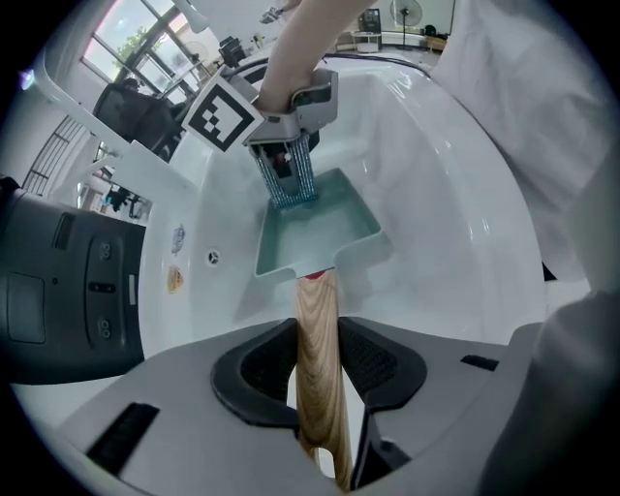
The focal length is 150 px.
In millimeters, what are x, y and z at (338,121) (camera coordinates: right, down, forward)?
(48, -253, 240)

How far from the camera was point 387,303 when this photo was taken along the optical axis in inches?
7.12

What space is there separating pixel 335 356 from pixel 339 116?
36.2 centimetres

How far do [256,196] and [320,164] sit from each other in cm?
15.1

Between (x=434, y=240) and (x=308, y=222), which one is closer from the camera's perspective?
(x=434, y=240)

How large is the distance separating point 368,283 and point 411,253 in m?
0.076

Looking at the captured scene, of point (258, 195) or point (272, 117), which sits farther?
point (258, 195)

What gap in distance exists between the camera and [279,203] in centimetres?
25.6

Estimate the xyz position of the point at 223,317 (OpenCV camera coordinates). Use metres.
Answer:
(-0.126, 0.097, 0.173)

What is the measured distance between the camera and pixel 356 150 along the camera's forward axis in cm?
27.3

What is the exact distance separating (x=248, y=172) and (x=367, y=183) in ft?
0.765

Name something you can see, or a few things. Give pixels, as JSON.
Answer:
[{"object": "white sink", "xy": [455, 184]}]

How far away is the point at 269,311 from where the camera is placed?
21.4 cm

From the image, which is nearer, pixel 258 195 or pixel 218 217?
pixel 218 217

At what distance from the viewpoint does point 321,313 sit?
101 mm

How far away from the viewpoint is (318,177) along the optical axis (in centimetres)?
28.4

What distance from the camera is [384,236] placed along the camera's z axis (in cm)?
21.7

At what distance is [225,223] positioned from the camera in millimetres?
207
